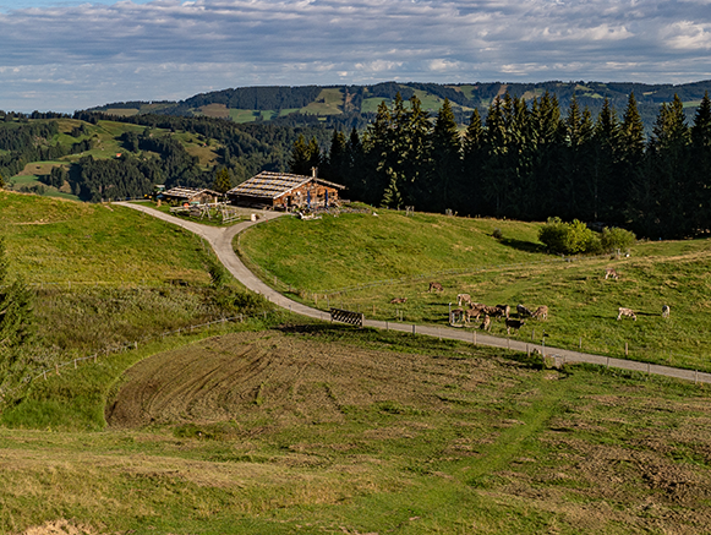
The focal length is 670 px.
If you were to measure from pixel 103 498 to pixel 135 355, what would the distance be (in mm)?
28682

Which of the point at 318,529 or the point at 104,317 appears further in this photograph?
the point at 104,317

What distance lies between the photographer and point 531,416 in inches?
1386

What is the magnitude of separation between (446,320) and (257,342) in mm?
15706

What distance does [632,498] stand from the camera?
25.5 metres

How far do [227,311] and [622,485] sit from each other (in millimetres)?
39755

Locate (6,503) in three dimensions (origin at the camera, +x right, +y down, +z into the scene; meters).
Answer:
(-9.43, 6.38, 17.68)

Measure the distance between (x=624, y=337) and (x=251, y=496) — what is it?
118 ft

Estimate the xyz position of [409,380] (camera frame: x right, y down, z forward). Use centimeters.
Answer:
(317, 684, 4181)

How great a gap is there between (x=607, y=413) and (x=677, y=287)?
32243 millimetres

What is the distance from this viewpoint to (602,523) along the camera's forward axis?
2338 cm

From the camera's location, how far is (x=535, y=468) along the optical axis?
93.4 feet

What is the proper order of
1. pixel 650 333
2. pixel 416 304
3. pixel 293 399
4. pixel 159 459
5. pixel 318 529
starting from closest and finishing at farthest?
pixel 318 529 < pixel 159 459 < pixel 293 399 < pixel 650 333 < pixel 416 304

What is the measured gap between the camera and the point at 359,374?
43036 millimetres

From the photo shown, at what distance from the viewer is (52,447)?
25774 millimetres

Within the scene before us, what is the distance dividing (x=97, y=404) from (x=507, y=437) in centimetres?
2298

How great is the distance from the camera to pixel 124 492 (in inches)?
820

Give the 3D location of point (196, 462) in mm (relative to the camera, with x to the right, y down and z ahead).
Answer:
(-6241, 7576, 26105)

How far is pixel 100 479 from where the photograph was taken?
21.0 m

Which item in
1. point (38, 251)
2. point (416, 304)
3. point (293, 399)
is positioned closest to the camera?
point (293, 399)

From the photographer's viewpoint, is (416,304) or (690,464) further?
(416,304)

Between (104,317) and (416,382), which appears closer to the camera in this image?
(416,382)

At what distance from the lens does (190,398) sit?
39108 millimetres
